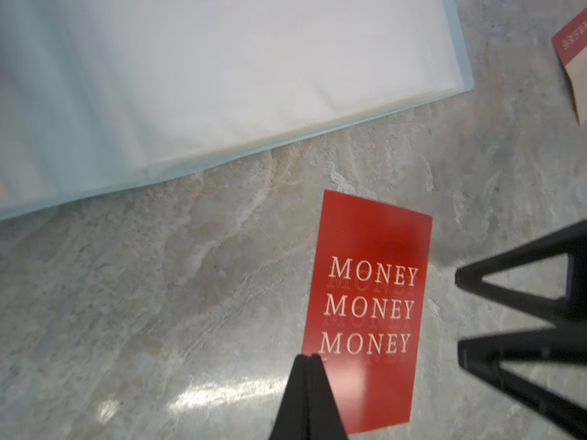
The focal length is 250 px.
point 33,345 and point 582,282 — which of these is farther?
point 582,282

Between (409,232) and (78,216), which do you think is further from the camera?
(409,232)

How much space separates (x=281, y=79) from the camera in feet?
0.49

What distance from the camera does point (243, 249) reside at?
5.50 inches

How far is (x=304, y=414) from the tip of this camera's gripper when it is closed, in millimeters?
30

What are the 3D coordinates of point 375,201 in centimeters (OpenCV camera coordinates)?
(5.7, -1.2, 16.6)

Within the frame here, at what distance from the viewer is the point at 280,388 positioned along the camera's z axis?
0.475ft

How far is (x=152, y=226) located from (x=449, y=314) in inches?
8.41

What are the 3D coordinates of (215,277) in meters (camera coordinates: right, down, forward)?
(-0.041, 0.029, 0.135)

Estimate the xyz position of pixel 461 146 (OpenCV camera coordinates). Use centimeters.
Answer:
(13.8, -5.6, 19.3)

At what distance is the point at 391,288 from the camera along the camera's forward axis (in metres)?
0.17

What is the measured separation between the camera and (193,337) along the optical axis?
0.13 metres

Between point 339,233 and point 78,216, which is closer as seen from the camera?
point 78,216

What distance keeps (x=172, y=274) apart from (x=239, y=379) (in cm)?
6.6

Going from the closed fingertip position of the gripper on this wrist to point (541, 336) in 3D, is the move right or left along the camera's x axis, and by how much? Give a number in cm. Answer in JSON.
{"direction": "right", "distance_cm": 9.7}

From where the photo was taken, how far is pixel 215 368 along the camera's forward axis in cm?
13.5

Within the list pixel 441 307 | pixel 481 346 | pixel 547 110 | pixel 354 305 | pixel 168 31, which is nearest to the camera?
pixel 481 346

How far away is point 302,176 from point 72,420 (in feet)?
0.51

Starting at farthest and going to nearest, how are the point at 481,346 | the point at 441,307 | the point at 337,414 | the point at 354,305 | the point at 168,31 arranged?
the point at 441,307
the point at 354,305
the point at 168,31
the point at 481,346
the point at 337,414

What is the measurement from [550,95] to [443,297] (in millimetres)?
230

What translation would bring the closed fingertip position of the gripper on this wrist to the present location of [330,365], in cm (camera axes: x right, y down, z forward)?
(1.8, 3.5, 6.0)

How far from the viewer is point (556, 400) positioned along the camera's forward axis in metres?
0.10

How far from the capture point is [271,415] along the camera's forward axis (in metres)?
0.14

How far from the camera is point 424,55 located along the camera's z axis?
183 mm

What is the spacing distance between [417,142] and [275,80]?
0.11m

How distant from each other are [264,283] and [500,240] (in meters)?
0.21

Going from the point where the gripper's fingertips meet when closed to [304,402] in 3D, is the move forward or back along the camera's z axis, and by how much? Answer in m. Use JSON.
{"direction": "back", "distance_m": 0.026}
